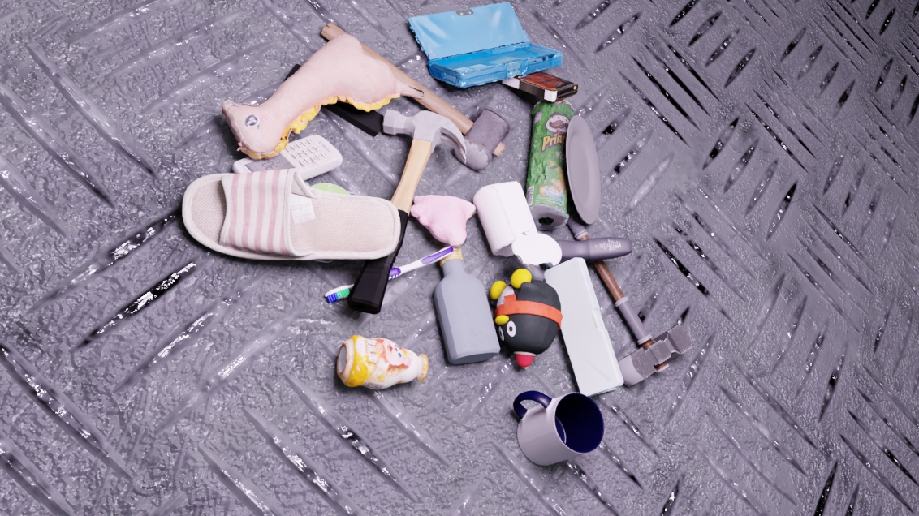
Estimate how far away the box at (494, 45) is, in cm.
126.3
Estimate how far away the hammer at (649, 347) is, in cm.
119.6
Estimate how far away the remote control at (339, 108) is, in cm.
109.1
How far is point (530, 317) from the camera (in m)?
1.000
